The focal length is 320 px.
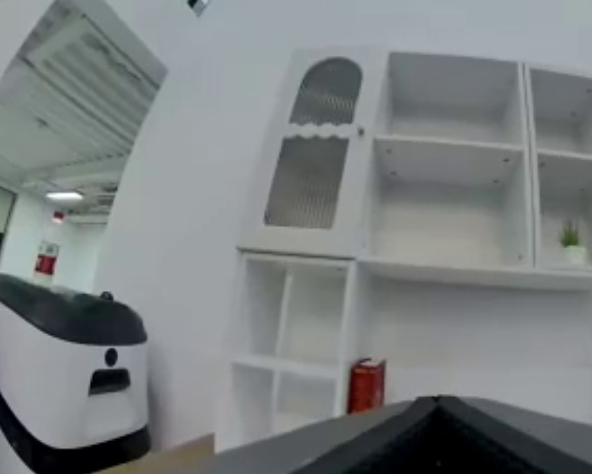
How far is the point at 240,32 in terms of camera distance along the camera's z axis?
1.676 meters

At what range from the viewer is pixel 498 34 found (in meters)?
1.010

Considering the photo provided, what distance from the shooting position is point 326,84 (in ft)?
2.847

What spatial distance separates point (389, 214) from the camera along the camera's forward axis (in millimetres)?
946

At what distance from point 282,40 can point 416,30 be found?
26.20 inches

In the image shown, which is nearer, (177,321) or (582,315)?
(582,315)

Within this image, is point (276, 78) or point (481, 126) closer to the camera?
point (481, 126)

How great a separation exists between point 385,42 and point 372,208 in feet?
2.878

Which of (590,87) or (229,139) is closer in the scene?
(590,87)

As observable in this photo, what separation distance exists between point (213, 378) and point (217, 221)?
56.7cm

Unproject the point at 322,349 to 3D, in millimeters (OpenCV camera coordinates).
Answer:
(66, 342, 961)

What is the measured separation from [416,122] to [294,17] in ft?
3.385

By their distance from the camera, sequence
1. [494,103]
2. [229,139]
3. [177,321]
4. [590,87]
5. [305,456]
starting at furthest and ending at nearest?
[229,139]
[177,321]
[494,103]
[590,87]
[305,456]

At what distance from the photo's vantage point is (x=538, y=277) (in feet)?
1.882

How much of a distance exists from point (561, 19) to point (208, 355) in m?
2.039

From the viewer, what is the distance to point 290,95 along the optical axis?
0.892m

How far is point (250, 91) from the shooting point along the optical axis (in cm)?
144.9

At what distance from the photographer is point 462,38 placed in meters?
1.071

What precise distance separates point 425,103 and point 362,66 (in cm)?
29.5

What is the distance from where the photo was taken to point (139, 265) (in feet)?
4.690

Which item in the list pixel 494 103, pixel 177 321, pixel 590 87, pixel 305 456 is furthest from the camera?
pixel 177 321

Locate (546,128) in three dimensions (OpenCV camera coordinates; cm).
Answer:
(80.7, -38.4, 79.5)

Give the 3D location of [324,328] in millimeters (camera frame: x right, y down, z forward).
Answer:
(77, 281, 976)
